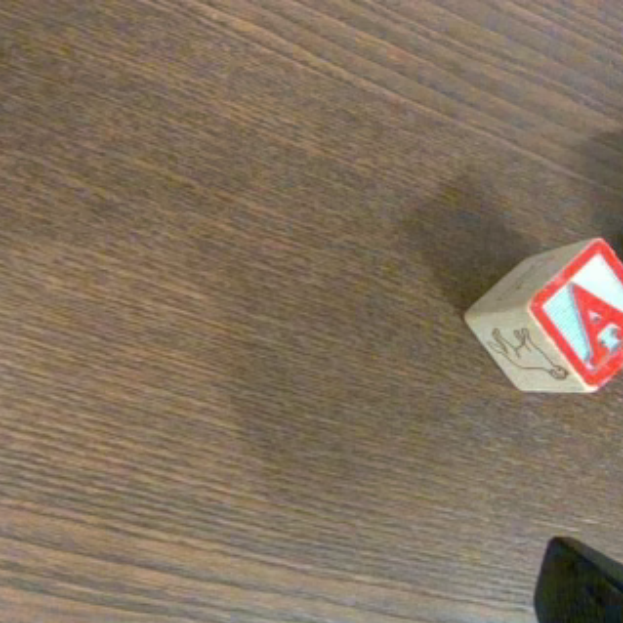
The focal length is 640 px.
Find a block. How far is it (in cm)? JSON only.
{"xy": [563, 321], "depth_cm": 16.1}
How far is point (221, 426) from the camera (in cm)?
17.5
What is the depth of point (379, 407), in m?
0.183
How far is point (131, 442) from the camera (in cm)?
17.0
